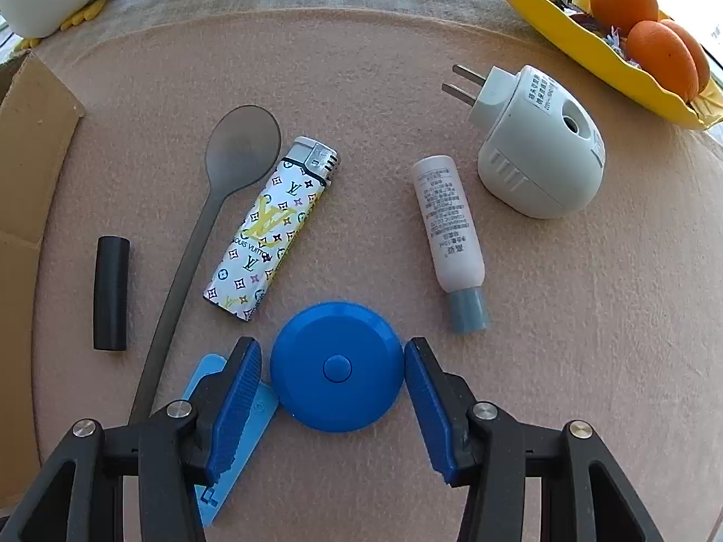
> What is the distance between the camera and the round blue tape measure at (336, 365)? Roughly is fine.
Maybe 12 centimeters.
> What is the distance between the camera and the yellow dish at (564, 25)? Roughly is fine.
Maybe 12 centimeters.
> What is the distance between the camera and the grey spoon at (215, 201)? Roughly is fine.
Maybe 14 centimeters.
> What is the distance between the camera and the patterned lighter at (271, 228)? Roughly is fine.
Maybe 13 centimeters.
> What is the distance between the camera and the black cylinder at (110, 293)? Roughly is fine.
Maybe 13 centimeters.
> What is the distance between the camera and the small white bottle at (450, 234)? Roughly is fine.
Maybe 12 centimeters.
